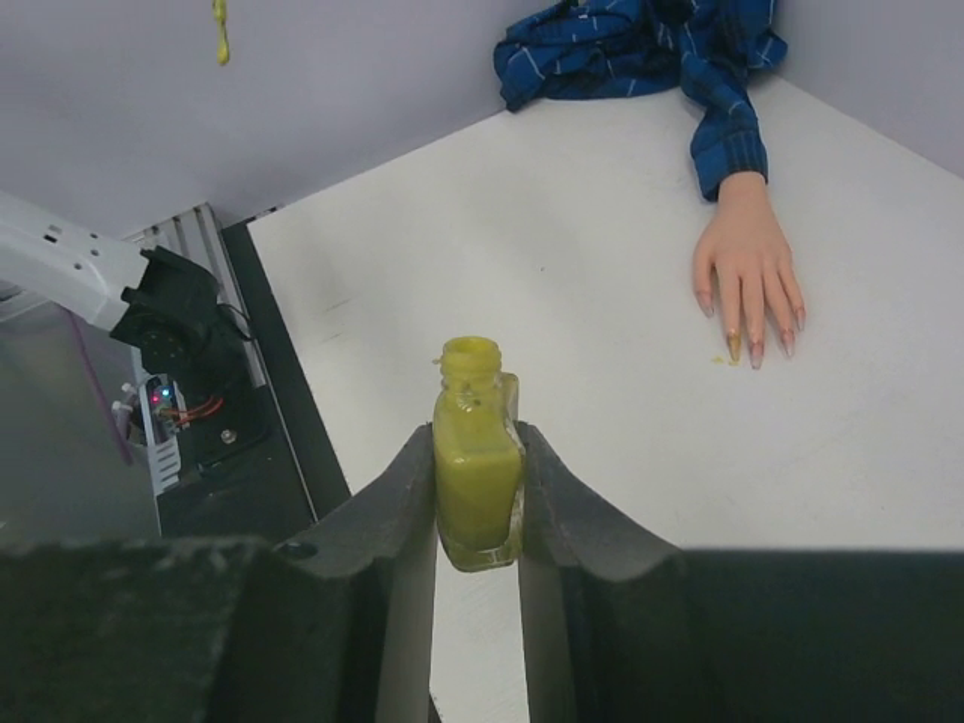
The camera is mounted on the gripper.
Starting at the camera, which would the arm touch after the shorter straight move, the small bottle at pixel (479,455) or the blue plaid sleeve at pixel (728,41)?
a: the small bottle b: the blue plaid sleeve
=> a: the small bottle
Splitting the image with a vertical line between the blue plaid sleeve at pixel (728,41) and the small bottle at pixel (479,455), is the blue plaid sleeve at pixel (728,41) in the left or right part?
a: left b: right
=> b: right
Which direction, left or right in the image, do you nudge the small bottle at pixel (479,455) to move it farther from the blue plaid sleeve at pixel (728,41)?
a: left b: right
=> a: left
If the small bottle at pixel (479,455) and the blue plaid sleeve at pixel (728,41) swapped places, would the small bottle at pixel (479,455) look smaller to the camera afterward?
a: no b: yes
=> b: yes
